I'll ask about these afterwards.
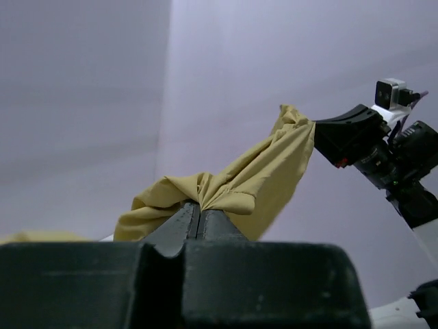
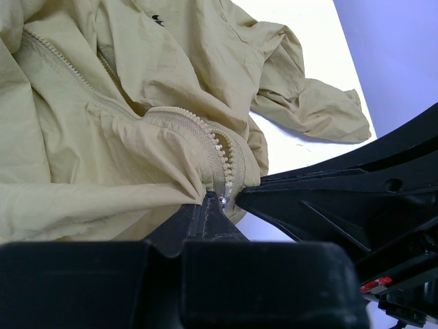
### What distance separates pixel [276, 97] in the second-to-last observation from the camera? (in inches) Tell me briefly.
33.5 inches, roughly.

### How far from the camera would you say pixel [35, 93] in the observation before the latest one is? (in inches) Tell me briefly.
26.0 inches from the camera.

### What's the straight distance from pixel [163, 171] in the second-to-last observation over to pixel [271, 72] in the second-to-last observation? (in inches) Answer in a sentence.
It's about 23.7 inches.

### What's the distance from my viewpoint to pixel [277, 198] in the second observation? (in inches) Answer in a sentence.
The depth is 6.0 inches.

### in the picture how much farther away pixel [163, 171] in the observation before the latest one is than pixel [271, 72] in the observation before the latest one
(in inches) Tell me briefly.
12.6 inches farther.

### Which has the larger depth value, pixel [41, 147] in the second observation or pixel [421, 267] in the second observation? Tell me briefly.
Farther: pixel [41, 147] in the second observation

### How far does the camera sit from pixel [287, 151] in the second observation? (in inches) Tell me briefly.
Roughly 16.9 inches from the viewpoint.

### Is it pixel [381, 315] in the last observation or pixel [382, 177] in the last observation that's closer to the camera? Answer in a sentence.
The closer one is pixel [382, 177] in the last observation.

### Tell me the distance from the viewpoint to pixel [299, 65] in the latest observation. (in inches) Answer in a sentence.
It's 15.3 inches away.

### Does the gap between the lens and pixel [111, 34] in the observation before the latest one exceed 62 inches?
no

